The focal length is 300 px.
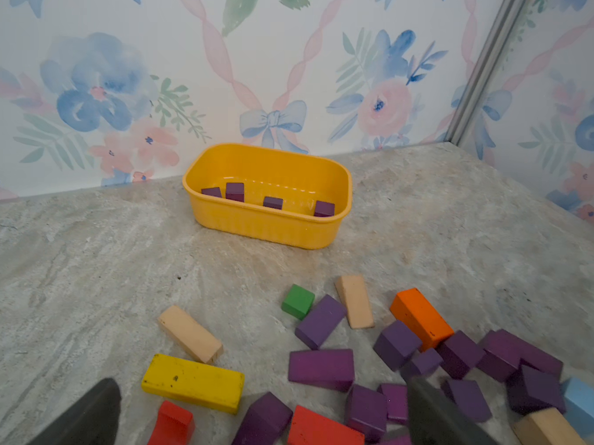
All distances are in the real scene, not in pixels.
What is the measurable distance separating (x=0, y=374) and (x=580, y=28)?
3.211 feet

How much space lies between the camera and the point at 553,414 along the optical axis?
0.282 metres

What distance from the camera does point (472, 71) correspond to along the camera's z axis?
743 millimetres

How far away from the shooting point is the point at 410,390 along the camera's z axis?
0.318 ft

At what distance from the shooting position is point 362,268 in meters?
0.420

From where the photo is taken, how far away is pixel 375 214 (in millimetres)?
515

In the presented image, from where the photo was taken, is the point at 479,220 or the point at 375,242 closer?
the point at 375,242

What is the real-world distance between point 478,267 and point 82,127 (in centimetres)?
63.4

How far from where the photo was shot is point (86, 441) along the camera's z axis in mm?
71

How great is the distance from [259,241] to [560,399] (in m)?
0.341

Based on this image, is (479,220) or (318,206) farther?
(479,220)

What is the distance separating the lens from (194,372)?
268 mm

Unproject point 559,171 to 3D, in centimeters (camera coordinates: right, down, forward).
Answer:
(52.0, -9.7, 65.7)

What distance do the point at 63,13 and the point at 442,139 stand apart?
843mm

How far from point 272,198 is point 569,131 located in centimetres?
60.2

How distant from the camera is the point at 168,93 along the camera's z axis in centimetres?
47.5

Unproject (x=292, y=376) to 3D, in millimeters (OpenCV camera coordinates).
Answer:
(-6, 141, 293)

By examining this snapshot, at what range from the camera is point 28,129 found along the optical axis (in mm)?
410

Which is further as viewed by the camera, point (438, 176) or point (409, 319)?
point (438, 176)

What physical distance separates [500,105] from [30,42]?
90.0 cm

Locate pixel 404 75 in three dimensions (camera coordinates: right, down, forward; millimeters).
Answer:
(225, -298, 666)

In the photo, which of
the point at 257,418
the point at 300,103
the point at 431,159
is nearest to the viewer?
the point at 257,418

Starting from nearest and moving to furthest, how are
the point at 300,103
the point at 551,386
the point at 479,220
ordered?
1. the point at 551,386
2. the point at 479,220
3. the point at 300,103
